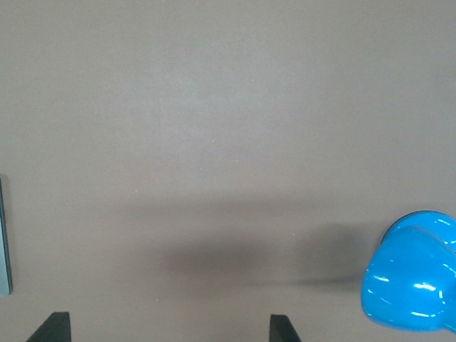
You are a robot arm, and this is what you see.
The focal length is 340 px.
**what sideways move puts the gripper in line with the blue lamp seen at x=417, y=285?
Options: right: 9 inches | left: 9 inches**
right: 9 inches

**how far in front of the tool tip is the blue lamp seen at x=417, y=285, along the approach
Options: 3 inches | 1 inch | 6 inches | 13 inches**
6 inches

